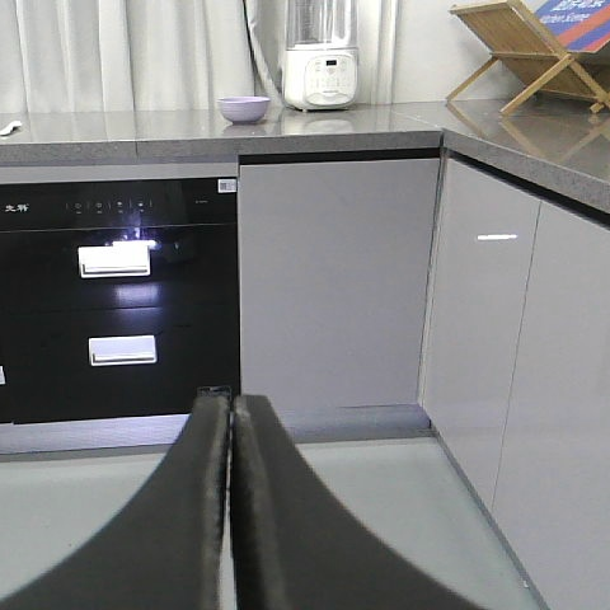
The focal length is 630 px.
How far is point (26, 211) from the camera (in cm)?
142.2
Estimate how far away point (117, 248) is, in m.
1.468
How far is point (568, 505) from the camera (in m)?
1.018
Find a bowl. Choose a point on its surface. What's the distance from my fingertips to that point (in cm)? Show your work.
Where the fingertips would meet: pixel (232, 443), depth ≈ 12.0 cm
Bowl: pixel (249, 108), depth ≈ 153.2 cm
Forward = object depth − fingertip depth = 153.2 − 12.0 = 141.2 cm
Right of the fingertips ≈ 4.3 cm
Down from the fingertips ≈ -46.2 cm
Distance = √(forward² + right² + down²) = √(141.2² + 4.3² + (-46.2)²) = 148.6 cm
